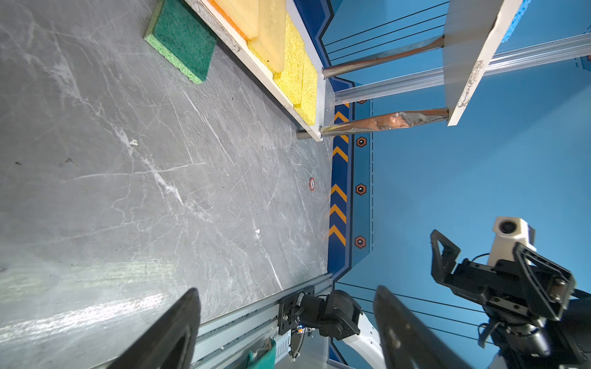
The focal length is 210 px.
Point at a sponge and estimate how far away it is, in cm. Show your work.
Location: (306, 108)
Endpoints: (304, 120), (308, 56)
Apparent size = √((308 - 304)² + (120 - 56)²) = 64 px
Physical size ≈ 12.6 cm
Distance from the camera = focal length × physical size / apparent size = 210 × 12.6 / 64 = 41.3 cm
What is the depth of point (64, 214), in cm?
17.2
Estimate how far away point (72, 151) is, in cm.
17.7
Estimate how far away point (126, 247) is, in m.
0.210
